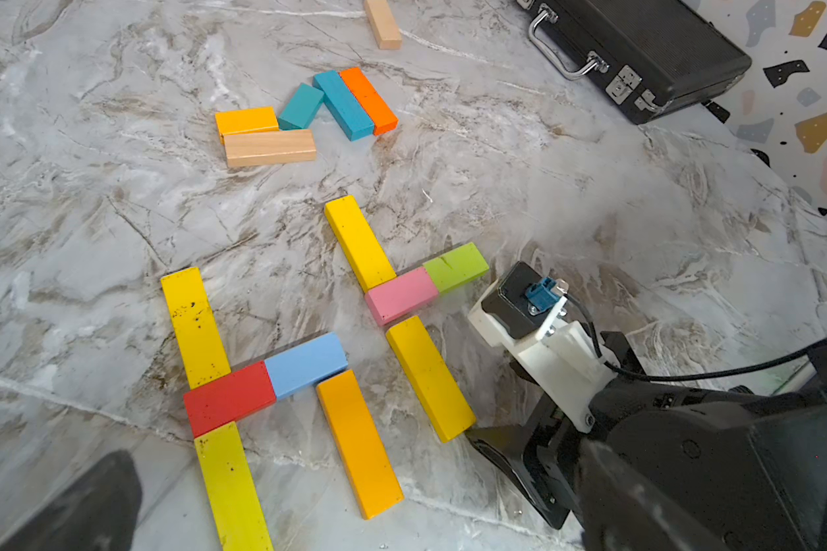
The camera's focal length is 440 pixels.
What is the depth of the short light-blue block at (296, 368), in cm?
32.7
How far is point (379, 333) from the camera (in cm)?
37.9
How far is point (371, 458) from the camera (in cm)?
31.5
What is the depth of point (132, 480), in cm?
9.4
